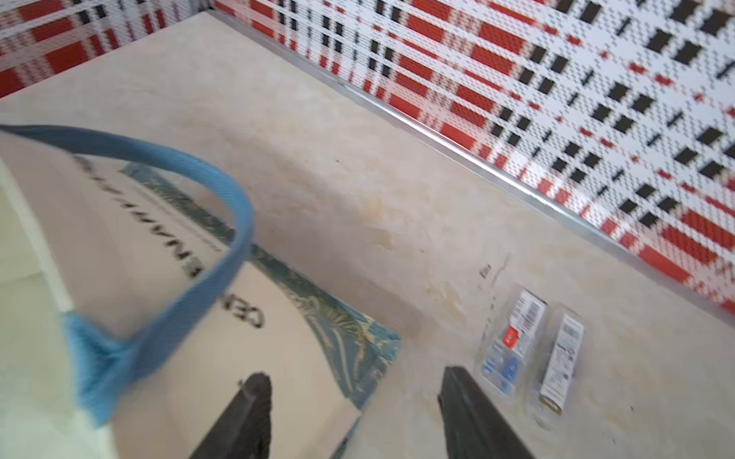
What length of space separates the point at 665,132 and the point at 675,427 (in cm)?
32.5

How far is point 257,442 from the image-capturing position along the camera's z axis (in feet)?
0.283

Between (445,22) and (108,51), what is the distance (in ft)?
2.177

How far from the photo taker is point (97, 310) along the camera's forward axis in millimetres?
131

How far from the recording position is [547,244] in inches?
22.10

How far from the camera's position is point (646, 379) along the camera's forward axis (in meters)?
0.459

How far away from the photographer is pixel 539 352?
0.446 meters

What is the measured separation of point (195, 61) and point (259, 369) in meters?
0.682

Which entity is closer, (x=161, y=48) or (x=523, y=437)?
(x=523, y=437)

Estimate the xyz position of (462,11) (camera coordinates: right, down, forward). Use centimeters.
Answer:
(13.7, -29.6, 49.6)

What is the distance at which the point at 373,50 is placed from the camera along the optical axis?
0.618 metres

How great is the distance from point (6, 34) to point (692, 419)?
108.8 cm

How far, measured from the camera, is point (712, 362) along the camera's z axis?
0.490 m

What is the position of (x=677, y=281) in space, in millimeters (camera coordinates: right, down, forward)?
(460, 70, 554)

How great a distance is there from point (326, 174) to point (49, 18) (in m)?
0.546

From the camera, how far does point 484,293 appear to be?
19.26 inches

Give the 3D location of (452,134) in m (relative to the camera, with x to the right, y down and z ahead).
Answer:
(0.152, -0.162, 0.634)

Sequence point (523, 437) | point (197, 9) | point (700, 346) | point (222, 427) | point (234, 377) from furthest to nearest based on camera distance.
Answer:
point (197, 9)
point (700, 346)
point (523, 437)
point (234, 377)
point (222, 427)

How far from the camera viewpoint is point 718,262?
1.682ft

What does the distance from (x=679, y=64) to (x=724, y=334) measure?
0.360 metres

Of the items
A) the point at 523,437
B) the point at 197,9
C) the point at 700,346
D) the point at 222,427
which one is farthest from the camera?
the point at 197,9

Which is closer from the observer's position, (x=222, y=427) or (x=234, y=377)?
(x=222, y=427)
